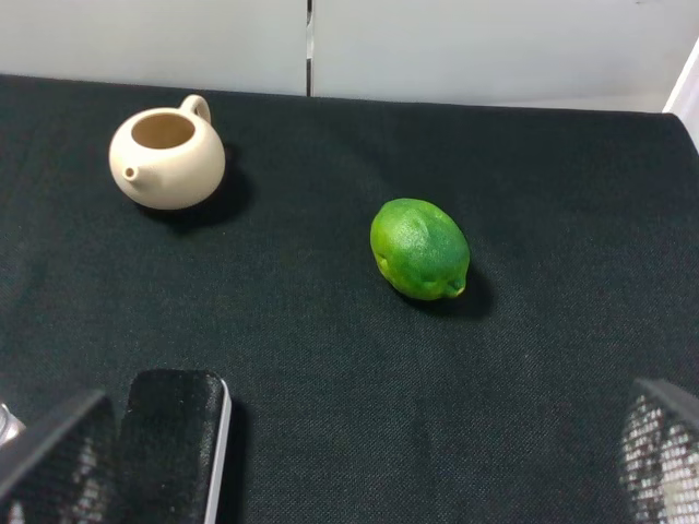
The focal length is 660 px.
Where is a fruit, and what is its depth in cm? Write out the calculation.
Position in the image: (421, 247)
Endpoints: (419, 200), (419, 299)
Size in pixels = 299 - 200 = 99 px
Actual size: about 7.1 cm
Distance from the camera = focal length * actual size / size in pixels = 660 * 7.1 / 99 = 47.3 cm
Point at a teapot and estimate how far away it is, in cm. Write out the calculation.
Position in the image: (167, 158)
Endpoints: (112, 177), (221, 140)
Size in pixels = sqrt((221 - 112)^2 + (177 - 140)^2) = 115 px
Actual size: about 8.5 cm
Distance from the camera = focal length * actual size / size in pixels = 660 * 8.5 / 115 = 48.8 cm
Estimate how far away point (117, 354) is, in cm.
43.7
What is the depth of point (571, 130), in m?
0.63
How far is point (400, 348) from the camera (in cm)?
45.4
